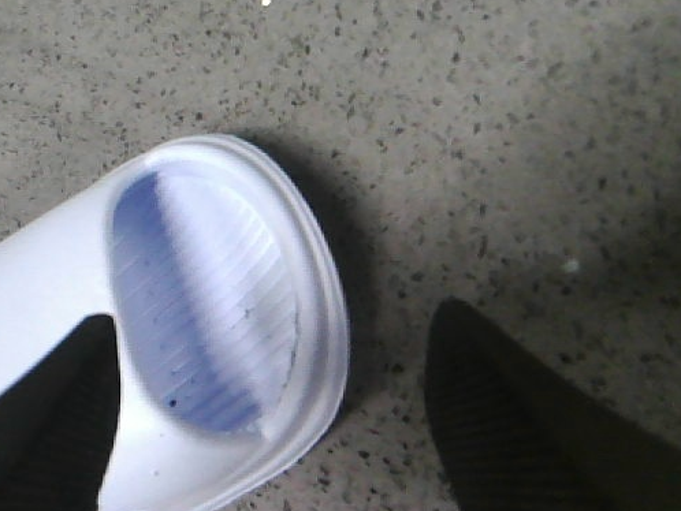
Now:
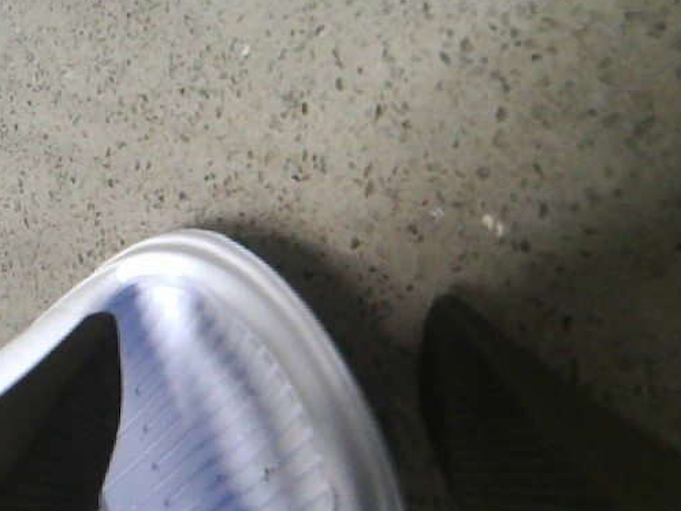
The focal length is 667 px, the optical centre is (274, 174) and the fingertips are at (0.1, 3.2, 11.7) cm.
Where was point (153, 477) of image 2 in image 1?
[149, 300]
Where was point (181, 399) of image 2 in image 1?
[181, 254]
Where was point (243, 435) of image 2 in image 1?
[231, 286]
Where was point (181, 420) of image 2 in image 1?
[178, 269]
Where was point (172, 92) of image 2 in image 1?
[200, 33]
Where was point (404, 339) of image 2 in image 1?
[365, 224]
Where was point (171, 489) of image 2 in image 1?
[160, 312]
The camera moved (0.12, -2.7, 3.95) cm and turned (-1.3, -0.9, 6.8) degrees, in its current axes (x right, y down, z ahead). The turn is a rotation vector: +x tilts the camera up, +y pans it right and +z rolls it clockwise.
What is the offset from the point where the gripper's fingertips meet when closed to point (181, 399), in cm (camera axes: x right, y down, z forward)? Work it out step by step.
In image 1: (181, 254)
Lens distortion: small
Without the rotation = (181, 254) rotated by (1.3, 0.9, -6.8) degrees = (201, 248)
Disparity in y = 248 - 399 = -151 px
Pixels from centre = 248 - 174 = 74 px
Depth = (focal length * move down - pixels from centre * move ahead) / disparity = (667 * (-2.7) - 74 * 3.95) / (-151) = (-1800.9 - 292.3) / (-151) = -2093.2 / (-151) = 13.9 cm
Right of the camera = (x - centre x) * depth / focal length = (181 - 274) * 13.9 / 667 = -1.9 cm
Down from the camera = (y - centre y) * depth / focal length = (399 - 174) * 13.9 / 667 = 4.7 cm
Offset = (right, down, depth) - fingertips = (-1.9, 4.7, 13.9) - (0.1, 3.2, 11.7) = (-2.0, 1.5, 2.2) cm
Is that point where the fingertips would close? no
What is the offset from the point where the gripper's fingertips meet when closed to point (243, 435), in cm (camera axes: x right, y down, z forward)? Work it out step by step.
In image 1: (231, 286)
Lens distortion: small
Without the rotation = (231, 286) rotated by (1.3, 0.9, -6.8) degrees = (254, 274)
Disparity in y = 274 - 435 = -161 px
Pixels from centre = 274 - 174 = 100 px
Depth = (focal length * move down - pixels from centre * move ahead) / disparity = (667 * (-2.7) - 100 * 3.95) / (-161) = (-1800.9 - 395) / (-161) = -2195.9 / (-161) = 13.6 cm
Right of the camera = (x - centre x) * depth / focal length = (243 - 274) * 13.6 / 667 = -0.6 cm
Down from the camera = (y - centre y) * depth / focal length = (435 - 174) * 13.6 / 667 = 5.3 cm
Offset = (right, down, depth) - fingertips = (-0.6, 5.3, 13.6) - (0.1, 3.2, 11.7) = (-0.7, 2.1, 1.9) cm
Is that point where the fingertips would close? no
